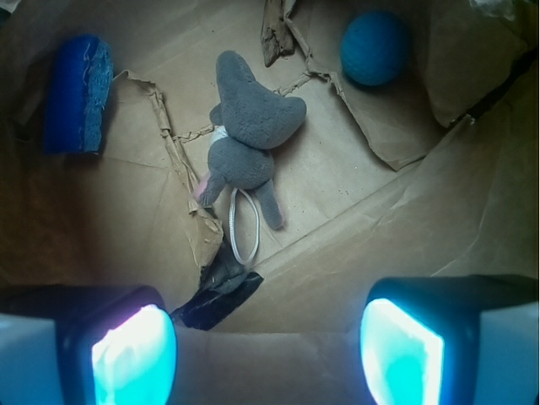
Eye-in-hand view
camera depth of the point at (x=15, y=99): 15.3 cm
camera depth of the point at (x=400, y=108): 16.3 cm
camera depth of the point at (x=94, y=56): 15.3 cm
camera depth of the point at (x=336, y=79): 16.7 cm
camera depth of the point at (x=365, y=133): 15.8 cm
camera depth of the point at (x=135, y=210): 17.0 cm
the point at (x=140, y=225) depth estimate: 16.8 cm
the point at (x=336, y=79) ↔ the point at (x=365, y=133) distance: 3.9 cm
